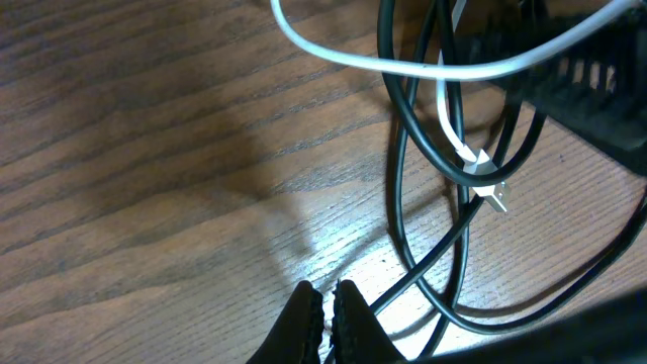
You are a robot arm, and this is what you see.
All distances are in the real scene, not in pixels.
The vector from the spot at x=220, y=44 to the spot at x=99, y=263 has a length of 9.7 cm.
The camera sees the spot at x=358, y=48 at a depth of 13.2 cm.
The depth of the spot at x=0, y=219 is 11.9 cm.
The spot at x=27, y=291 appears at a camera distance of 12.5 cm.
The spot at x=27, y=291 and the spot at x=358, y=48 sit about 16.0 cm from each other.
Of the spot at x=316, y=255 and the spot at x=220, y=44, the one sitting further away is the spot at x=316, y=255.
